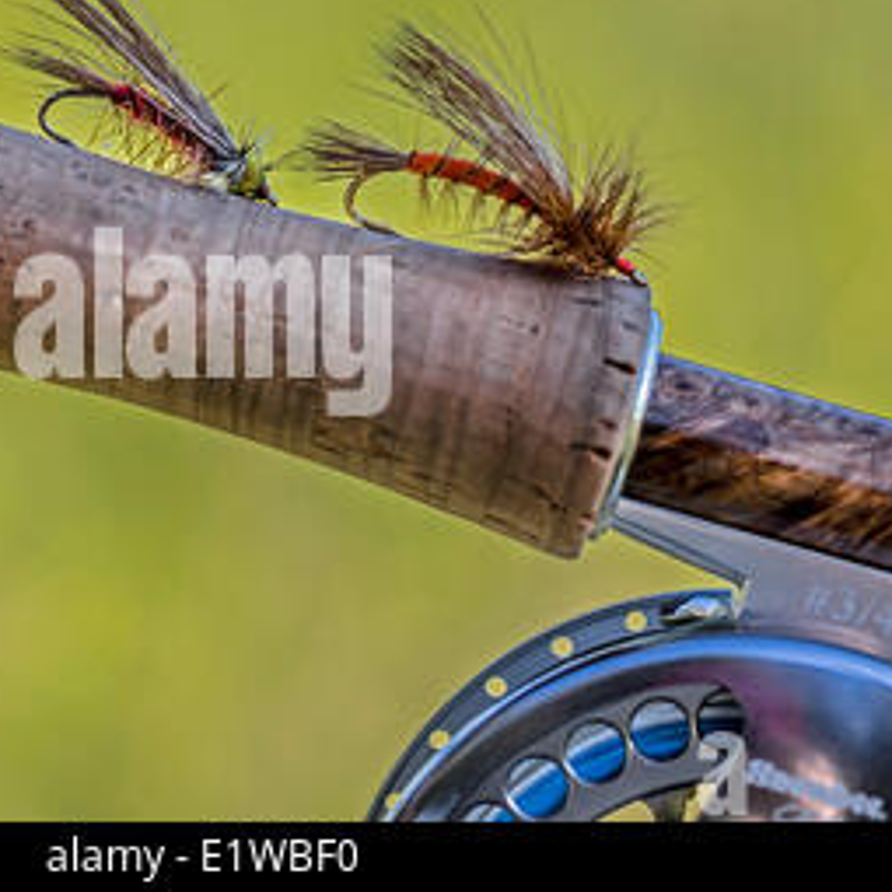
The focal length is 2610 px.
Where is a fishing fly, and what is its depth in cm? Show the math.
Position in the image: (494, 166)
Edge pixels: (323, 124), (641, 236)
Size in pixels = sqrt((641 - 323)^2 + (236 - 124)^2) = 337 px
True size ≈ 3.3 cm
Depth = focal length * true size / size in pixels = 2610 * 3.3 / 337 = 25.6 cm
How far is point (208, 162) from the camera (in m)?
0.27
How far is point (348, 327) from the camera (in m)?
0.25
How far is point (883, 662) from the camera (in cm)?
24.2
